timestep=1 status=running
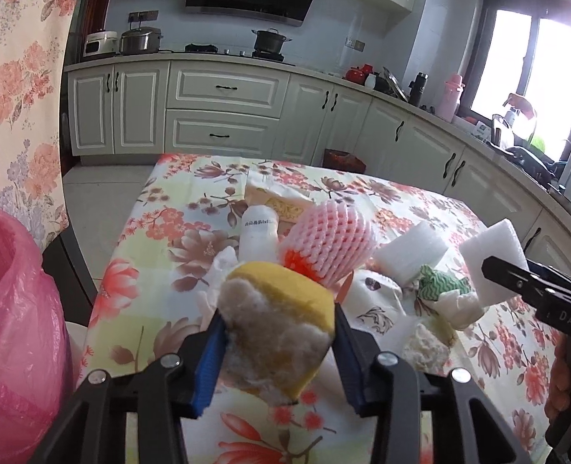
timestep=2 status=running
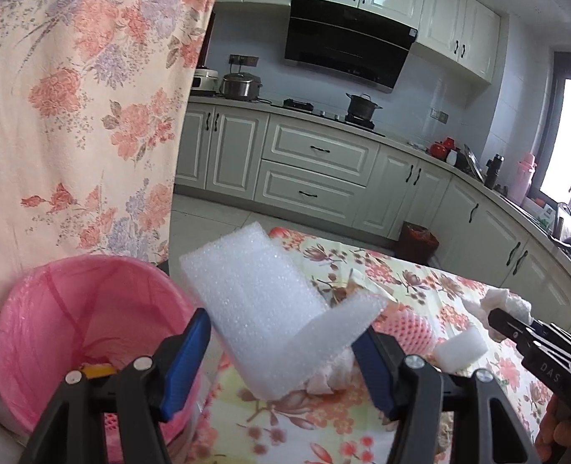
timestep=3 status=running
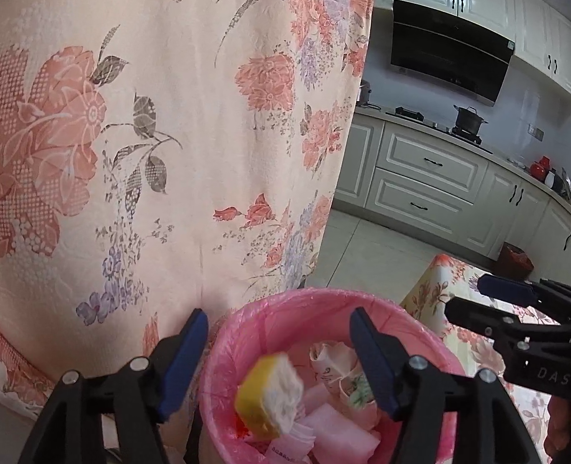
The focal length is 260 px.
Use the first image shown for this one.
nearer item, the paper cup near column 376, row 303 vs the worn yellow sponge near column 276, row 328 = the worn yellow sponge
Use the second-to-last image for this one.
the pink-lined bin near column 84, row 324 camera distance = 28 cm
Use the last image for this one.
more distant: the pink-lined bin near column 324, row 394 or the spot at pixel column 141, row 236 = the pink-lined bin near column 324, row 394
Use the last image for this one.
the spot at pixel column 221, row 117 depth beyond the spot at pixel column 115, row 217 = 8 cm
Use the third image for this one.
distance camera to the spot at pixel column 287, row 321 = 28 cm
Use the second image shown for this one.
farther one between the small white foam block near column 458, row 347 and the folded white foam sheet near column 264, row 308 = the small white foam block
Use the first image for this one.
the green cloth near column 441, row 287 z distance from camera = 26 cm
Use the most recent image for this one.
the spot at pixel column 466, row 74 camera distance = 130 cm
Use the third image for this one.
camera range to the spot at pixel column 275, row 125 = 27 cm
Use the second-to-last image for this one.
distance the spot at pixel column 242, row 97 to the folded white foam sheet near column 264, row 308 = 185 cm
